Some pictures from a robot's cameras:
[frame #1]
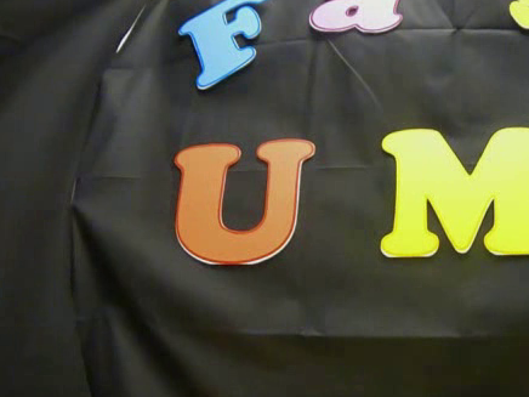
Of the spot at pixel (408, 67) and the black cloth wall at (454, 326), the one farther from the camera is the spot at pixel (408, 67).
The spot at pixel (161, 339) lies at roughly 76 cm from the camera.
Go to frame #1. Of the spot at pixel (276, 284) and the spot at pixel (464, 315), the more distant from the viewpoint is the spot at pixel (276, 284).
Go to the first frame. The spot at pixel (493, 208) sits 60 cm from the camera.
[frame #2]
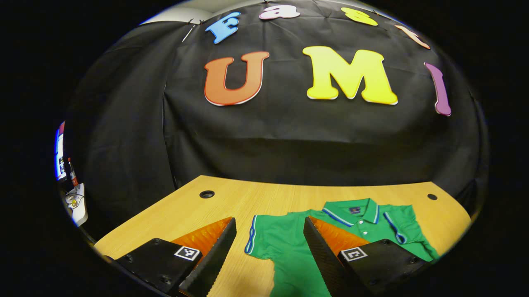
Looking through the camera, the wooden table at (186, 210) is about 30 cm away.
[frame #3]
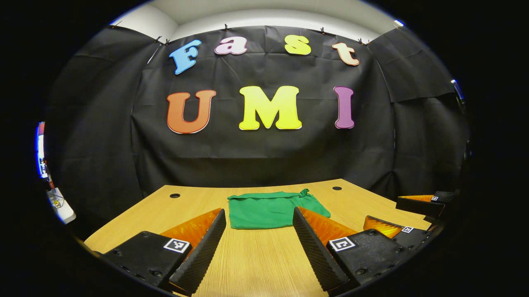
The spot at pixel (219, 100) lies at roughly 65 cm from the camera.
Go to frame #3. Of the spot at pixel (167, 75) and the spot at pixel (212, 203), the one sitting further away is the spot at pixel (167, 75).
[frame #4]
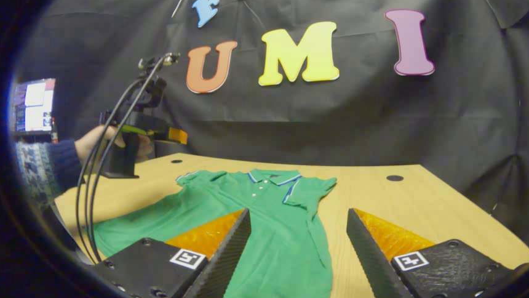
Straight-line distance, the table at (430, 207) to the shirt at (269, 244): 34 cm.
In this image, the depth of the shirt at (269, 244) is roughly 29 cm.
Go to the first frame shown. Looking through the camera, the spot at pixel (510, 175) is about 60 cm away.
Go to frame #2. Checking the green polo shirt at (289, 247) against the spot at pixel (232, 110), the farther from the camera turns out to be the spot at pixel (232, 110).
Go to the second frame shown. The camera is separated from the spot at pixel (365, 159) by 37 cm.
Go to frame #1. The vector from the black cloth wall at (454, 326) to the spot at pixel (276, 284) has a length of 34 cm.
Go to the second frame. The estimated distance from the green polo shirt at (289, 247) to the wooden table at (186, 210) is 30 cm.
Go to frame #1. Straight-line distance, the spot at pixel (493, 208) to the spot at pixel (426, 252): 15 cm.
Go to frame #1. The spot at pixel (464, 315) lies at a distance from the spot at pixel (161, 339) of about 61 cm.
